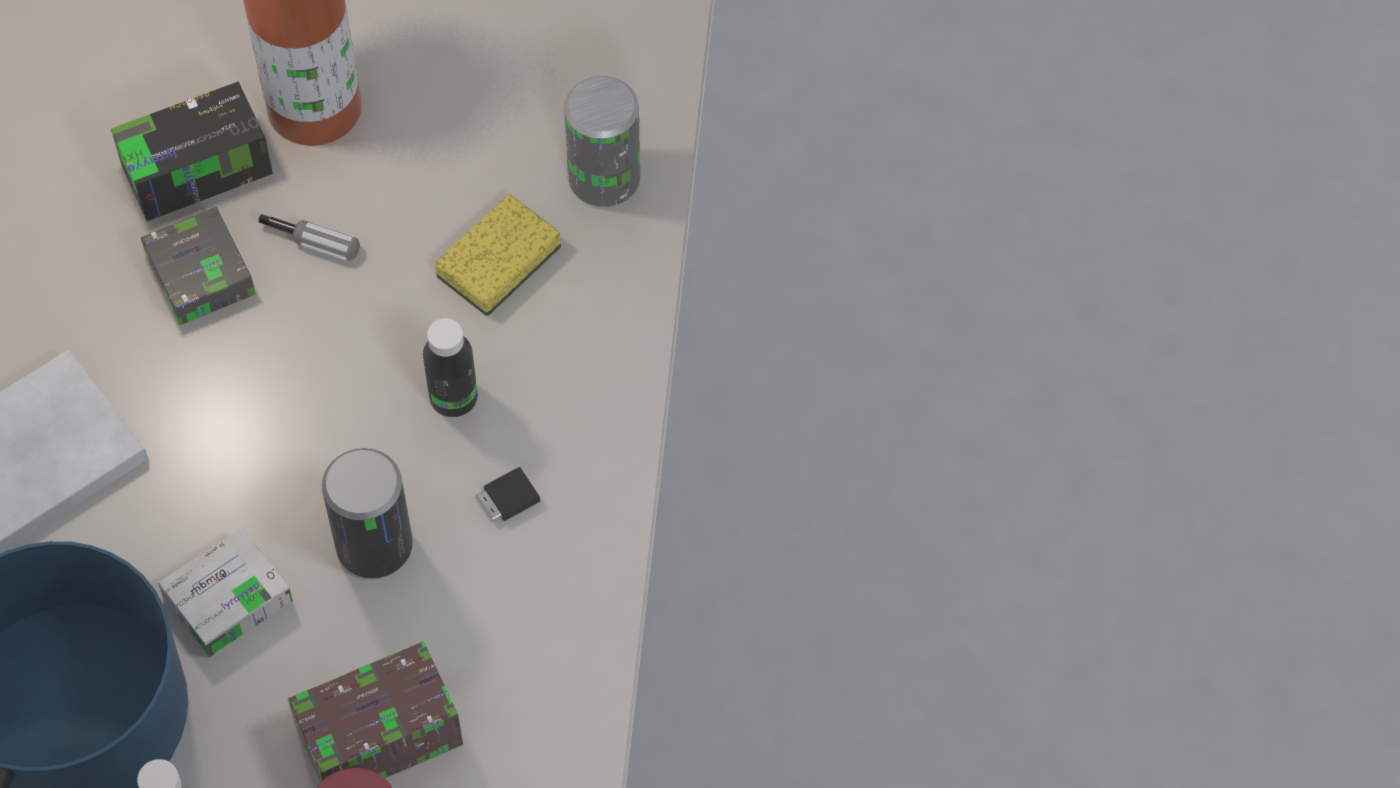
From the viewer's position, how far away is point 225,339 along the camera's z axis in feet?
8.829

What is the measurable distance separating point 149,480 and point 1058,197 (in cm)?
154.8

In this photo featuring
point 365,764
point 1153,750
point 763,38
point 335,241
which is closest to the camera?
point 365,764

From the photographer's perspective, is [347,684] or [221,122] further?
[221,122]

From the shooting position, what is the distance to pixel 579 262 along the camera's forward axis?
2.731 m

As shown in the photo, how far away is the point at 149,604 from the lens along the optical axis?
2.495 metres

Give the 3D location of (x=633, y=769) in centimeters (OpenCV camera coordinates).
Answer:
(-7.6, 42.8, 344.8)

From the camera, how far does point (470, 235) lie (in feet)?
8.908

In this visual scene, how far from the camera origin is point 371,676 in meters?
2.466

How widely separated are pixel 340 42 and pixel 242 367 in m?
0.301

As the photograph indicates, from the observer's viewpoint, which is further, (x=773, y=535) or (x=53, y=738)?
(x=773, y=535)

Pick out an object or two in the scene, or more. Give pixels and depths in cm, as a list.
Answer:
- can [602,141]: 265.9 cm
- box [192,151]: 271.1 cm

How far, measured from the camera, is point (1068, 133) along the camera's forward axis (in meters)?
3.864

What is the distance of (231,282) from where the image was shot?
105.63 inches

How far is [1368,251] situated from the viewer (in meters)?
3.783

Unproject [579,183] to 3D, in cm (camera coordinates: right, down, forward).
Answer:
(-10.9, -19.0, 273.4)

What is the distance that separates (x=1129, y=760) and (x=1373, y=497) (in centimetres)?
46.1

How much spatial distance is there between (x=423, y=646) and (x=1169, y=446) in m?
1.421
